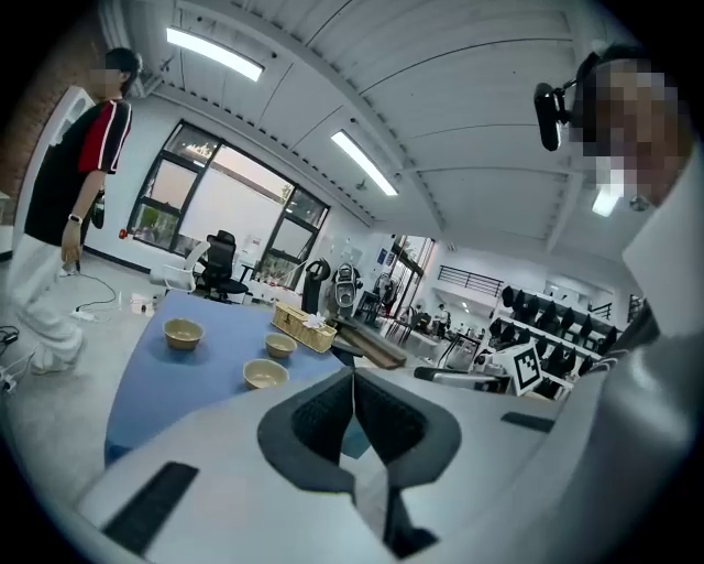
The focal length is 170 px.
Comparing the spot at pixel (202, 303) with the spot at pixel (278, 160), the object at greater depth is the spot at pixel (278, 160).
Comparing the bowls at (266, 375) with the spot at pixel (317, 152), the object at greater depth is the spot at pixel (317, 152).
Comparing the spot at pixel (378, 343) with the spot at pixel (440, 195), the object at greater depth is the spot at pixel (378, 343).
